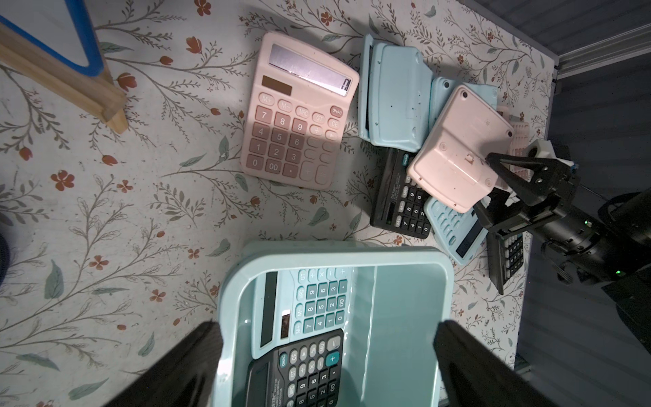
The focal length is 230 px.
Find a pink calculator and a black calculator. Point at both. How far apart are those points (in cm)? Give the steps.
Pink calculator: pixel (303, 83), depth ≈ 26.6 cm
Black calculator: pixel (292, 378), depth ≈ 28.5 cm
Difference in the image plane ≈ 33.5 cm
Depth difference = 28.5 − 26.6 = 1.9 cm
Total distance = √(difference in the image plane² + depth difference²) = √(33.5² + 1.9²) = 33.6 cm
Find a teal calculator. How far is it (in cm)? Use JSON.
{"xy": [301, 300], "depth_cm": 28.0}
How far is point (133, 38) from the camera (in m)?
0.22
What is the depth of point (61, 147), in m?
0.21
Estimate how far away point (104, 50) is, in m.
0.22
